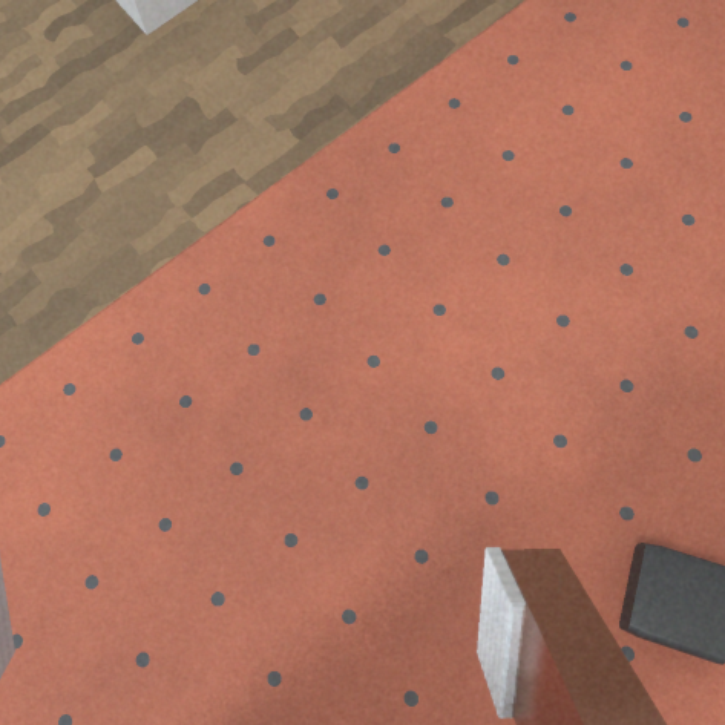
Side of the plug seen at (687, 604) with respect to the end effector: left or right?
Right.
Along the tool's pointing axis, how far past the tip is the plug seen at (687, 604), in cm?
Roughly 11.8 cm.
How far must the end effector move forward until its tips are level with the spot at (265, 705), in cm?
Roughly 11.3 cm.
